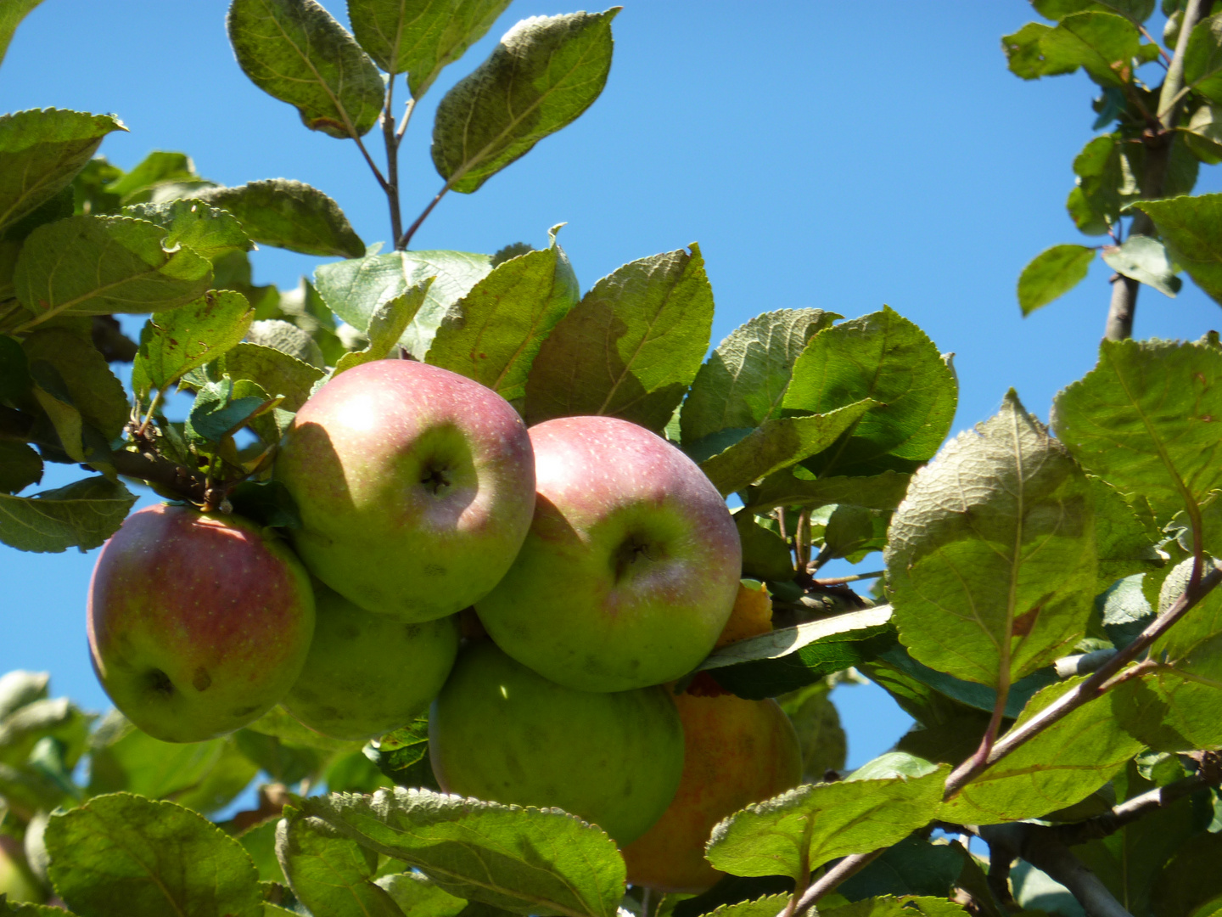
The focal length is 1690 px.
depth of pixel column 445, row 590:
43.2 cm
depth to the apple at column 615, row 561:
46.0 cm
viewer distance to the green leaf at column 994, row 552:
41.6 cm
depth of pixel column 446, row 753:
47.9 cm
